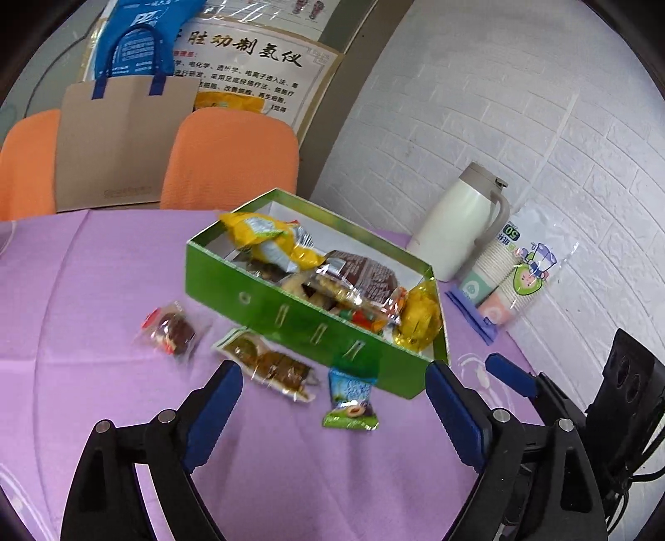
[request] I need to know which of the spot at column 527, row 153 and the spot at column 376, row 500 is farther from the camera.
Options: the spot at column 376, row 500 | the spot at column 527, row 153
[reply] the spot at column 527, row 153
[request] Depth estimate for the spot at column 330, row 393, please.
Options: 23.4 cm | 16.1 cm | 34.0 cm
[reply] 23.4 cm
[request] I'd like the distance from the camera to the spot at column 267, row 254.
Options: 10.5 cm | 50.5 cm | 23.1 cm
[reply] 23.1 cm
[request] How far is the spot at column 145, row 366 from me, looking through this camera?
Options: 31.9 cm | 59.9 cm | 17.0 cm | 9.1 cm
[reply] 17.0 cm
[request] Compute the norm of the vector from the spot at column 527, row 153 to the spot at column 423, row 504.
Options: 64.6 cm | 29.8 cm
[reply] 64.6 cm
